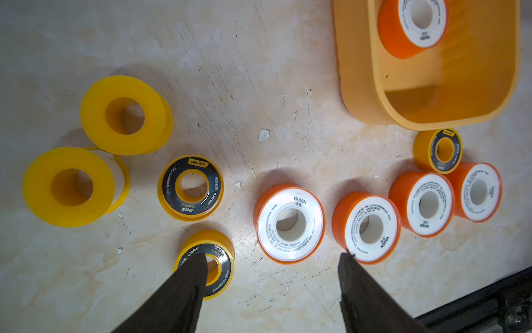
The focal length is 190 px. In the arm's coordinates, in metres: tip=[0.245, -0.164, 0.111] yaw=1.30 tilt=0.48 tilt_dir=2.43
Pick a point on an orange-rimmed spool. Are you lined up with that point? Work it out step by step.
Orange-rimmed spool: at (287, 201)
Where the gripper would land: (247, 209)
Offset right in the picture ≈ 0.035 m
Offset up in the picture ≈ 0.011 m
Picture right, in the arm's axes = (cos(yaw), sin(yaw)) = (cos(1.30), sin(1.30)) = (0.267, 0.964)
Picture up, in the arm's axes = (-sin(yaw), cos(yaw)) = (-0.964, 0.267)
Move = offset right * picture right + offset up * picture up = 0.035 * (0.267, 0.964) + 0.011 * (-0.964, 0.267) = (-0.001, 0.037) m
New position = tip + move = (0.245, -0.164) + (-0.001, 0.037) = (0.244, -0.127) m
Distance to move = sqrt((-0.001)^2 + 0.037^2) = 0.037 m
Lined up (within 0.02 m)? 0.037 >= 0.02, so no
